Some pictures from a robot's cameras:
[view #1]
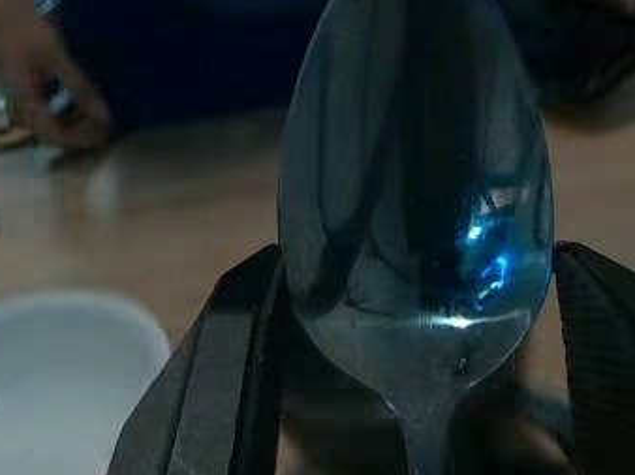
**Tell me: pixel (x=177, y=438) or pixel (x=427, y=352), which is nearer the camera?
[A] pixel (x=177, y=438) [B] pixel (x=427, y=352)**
[A]

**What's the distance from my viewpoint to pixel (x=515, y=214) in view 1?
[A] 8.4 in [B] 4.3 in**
[B]

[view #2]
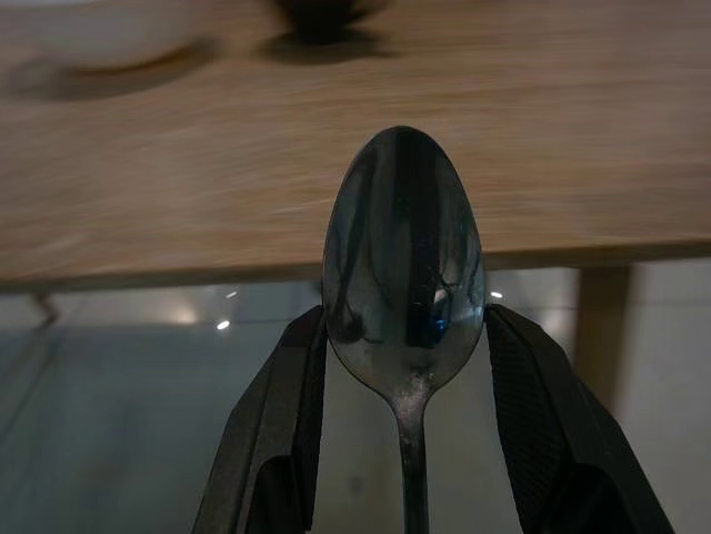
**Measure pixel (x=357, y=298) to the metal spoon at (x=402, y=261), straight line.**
0.5 in

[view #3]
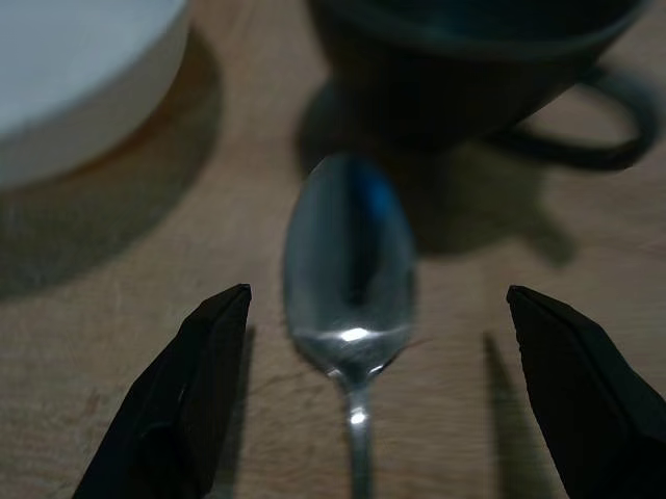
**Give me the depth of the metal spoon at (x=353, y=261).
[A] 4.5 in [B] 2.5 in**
[A]

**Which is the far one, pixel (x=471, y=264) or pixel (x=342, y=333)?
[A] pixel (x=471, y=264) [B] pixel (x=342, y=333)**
[A]

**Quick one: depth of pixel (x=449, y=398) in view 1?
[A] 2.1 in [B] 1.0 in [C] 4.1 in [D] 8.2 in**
[C]

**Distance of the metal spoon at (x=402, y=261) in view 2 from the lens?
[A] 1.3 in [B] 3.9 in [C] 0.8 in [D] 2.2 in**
[B]

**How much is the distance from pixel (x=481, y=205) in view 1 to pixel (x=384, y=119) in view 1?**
0.7 in

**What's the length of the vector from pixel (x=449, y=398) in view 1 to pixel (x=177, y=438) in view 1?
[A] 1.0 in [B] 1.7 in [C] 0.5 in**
[B]

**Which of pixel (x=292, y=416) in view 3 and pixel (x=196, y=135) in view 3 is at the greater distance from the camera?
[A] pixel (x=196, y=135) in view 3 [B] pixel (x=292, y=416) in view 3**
[A]

